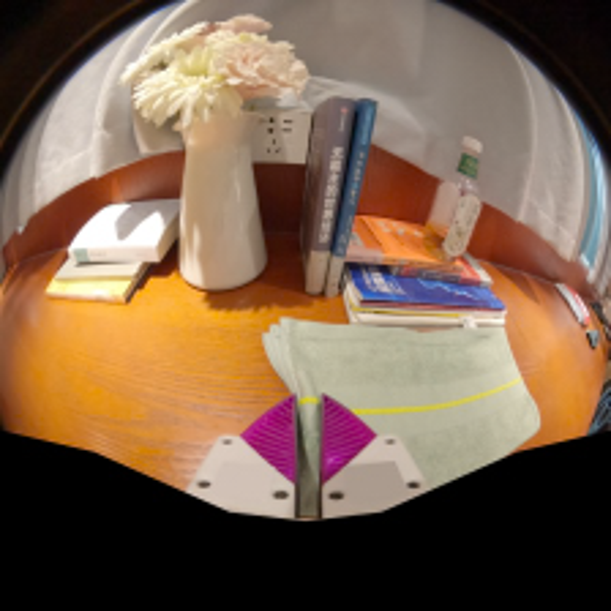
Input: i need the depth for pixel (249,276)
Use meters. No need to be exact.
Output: 0.30 m, roughly.
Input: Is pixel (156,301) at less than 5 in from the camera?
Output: No.
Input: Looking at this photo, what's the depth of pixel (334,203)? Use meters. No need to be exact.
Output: Roughly 0.23 m from the viewpoint.
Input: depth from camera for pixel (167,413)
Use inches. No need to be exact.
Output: About 7 in.
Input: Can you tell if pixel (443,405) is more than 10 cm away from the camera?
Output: Yes.
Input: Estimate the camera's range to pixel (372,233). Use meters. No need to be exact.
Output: Looks like 0.35 m.
